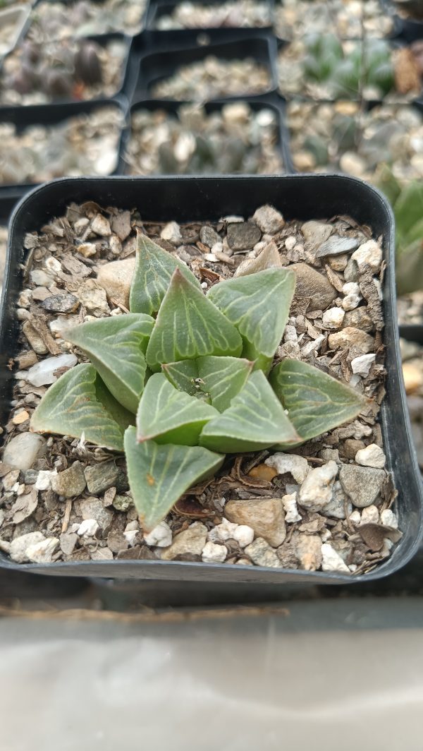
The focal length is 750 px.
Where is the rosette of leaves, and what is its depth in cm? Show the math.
Position in the image: (190, 380)
Opposite edges: (33, 413), (348, 387)
Span in the image = √((348 - 33)² + (413 - 387)²) = 316 px
Actual span ≈ 6.3 cm
Depth = focal length · actual span / span in the image = 750 · 6.3 / 316 = 15.0 cm
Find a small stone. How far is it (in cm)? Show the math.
Position in the image: (259, 517)
Opposite edges: (228, 502), (285, 531)
Span in the image = √((285 - 228)² + (531 - 502)²) = 64 px
Actual span ≈ 1.3 cm
Depth = focal length · actual span / span in the image = 750 · 1.3 / 64 = 15.2 cm
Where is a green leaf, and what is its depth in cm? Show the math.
Position in the image: (163, 474)
Opposite edges: (131, 493), (211, 451)
Span in the image = √((211 - 131)² + (493 - 451)²) = 90 px
Actual span ≈ 1.7 cm
Depth = focal length · actual span / span in the image = 750 · 1.7 / 90 = 14.2 cm
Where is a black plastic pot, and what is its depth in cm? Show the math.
Position in the image: (210, 109)
Opposite edges: (129, 121), (283, 121)
Span in the image = 283 - 129 = 154 px
Actual span ≈ 6.1 cm
Depth = focal length · actual span / span in the image = 750 · 6.1 / 154 = 29.7 cm
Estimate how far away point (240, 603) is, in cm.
22.1
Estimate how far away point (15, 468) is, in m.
0.162
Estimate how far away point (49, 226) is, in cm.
18.7
